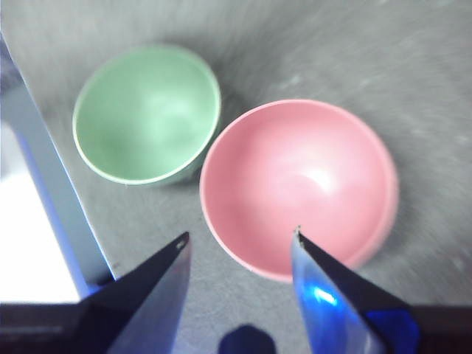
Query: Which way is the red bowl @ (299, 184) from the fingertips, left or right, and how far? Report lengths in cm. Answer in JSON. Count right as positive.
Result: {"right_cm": 5.8}
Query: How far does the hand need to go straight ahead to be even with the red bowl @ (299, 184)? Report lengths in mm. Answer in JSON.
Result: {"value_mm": 195}
